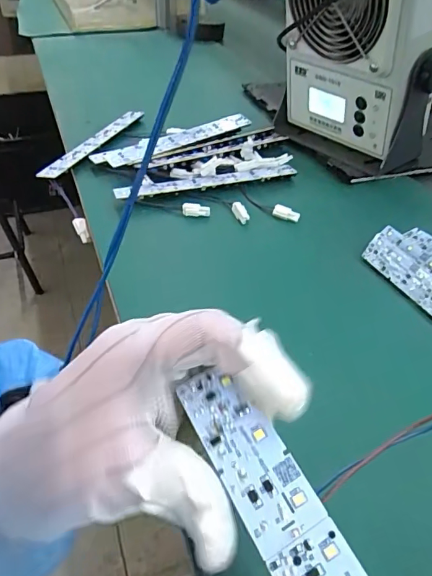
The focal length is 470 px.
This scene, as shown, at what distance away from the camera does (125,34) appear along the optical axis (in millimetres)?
1041

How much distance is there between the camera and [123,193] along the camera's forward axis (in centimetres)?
46.7

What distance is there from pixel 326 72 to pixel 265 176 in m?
0.141

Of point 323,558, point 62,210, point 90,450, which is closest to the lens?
point 323,558

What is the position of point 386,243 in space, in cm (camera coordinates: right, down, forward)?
(14.8, -3.9, 40.3)

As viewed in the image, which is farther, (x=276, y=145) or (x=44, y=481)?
(x=276, y=145)

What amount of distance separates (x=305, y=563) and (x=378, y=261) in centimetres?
29.4

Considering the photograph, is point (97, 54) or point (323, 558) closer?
point (323, 558)

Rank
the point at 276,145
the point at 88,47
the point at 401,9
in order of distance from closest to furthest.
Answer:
the point at 401,9, the point at 276,145, the point at 88,47

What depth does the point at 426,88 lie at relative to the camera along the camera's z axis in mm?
468

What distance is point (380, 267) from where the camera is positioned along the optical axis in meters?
0.394

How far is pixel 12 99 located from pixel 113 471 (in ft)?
7.658

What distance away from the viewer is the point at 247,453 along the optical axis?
6.56 inches

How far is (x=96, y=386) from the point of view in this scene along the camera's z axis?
17.4cm

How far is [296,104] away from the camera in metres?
0.578

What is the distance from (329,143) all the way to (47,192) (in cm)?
141.2

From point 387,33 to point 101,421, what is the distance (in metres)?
0.427

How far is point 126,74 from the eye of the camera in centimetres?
105.5

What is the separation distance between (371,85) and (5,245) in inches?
64.89

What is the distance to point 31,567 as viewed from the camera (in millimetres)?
224

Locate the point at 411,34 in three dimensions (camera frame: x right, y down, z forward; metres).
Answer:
(0.187, -0.242, 0.429)

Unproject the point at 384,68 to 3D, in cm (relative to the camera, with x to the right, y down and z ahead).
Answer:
(16.9, -21.9, 45.2)

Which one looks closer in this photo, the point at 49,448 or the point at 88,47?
the point at 49,448
